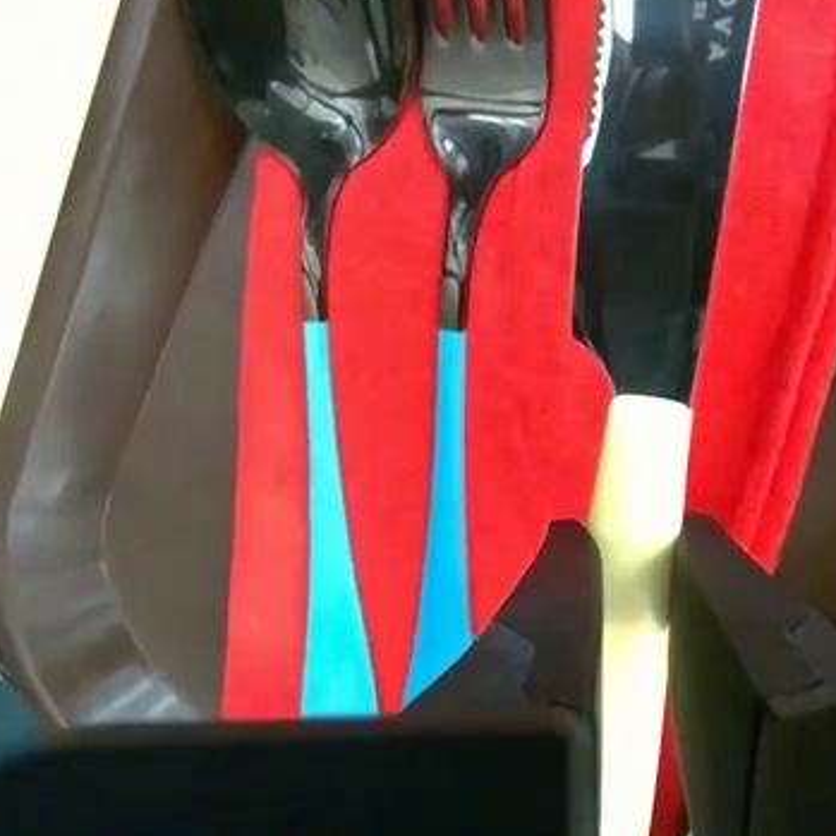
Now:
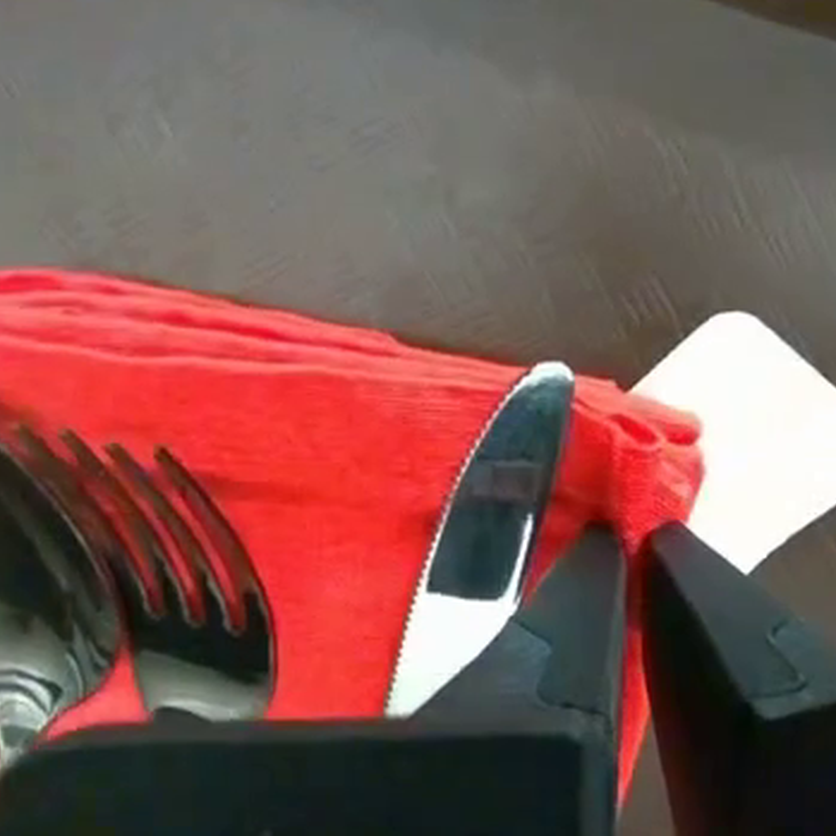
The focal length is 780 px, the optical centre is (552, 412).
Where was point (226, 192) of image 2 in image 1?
out of view
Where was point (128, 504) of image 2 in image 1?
out of view
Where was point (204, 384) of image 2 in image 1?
out of view
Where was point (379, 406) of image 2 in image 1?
out of view
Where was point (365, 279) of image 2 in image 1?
out of view
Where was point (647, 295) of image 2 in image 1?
out of view
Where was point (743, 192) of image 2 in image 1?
out of view
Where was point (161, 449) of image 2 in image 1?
out of view
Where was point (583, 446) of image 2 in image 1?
out of view
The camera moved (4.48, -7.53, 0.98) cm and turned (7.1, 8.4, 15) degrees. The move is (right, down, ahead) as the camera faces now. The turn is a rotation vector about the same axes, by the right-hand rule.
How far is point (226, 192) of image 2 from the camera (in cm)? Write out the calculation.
In image 1: out of view, so can't triangulate
Depth by eye ≈ 12.3 cm
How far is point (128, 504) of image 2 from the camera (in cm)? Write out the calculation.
In image 1: out of view, so can't triangulate
Depth by eye ≈ 11.5 cm
